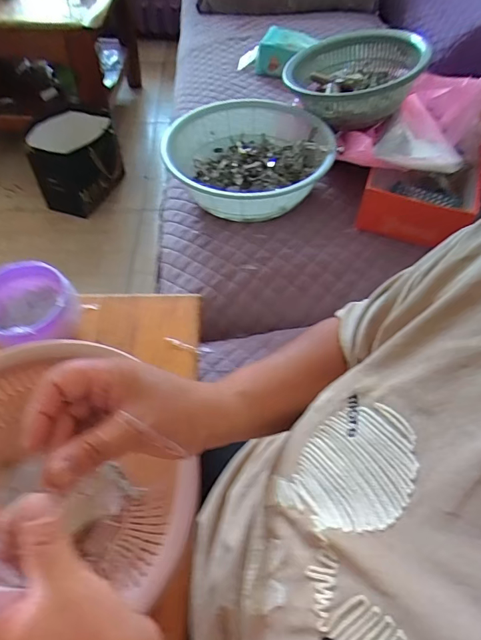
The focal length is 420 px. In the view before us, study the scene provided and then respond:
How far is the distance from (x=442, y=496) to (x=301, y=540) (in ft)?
0.319

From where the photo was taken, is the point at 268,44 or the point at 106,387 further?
the point at 268,44

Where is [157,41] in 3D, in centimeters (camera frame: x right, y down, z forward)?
(-41.6, -139.9, 211.4)

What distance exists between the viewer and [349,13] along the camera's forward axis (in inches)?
49.07

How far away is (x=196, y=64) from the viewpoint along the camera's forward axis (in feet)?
4.067

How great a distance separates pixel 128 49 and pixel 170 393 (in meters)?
2.048

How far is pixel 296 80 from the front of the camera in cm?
83.4

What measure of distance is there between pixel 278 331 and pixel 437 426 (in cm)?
50.6

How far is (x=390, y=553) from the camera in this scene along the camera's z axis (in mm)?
222

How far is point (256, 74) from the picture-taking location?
1.121 m

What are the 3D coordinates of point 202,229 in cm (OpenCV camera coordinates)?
(-7.5, -17.9, 83.4)

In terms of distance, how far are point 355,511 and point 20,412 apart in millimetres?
387

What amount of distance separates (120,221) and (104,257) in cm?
14.2

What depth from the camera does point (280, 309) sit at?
0.751 meters

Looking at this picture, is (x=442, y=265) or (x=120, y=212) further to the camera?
(x=120, y=212)

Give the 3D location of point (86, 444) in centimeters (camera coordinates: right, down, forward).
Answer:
(-9.5, 7.7, 26.1)

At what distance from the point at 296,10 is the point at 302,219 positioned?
0.888 m

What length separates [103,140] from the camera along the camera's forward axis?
1.366 metres

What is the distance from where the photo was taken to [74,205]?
4.808 ft

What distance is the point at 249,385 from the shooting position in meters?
0.330

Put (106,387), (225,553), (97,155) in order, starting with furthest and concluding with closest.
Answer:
(97,155), (225,553), (106,387)

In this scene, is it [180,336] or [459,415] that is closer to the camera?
[459,415]

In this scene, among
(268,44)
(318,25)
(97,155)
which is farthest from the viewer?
(97,155)
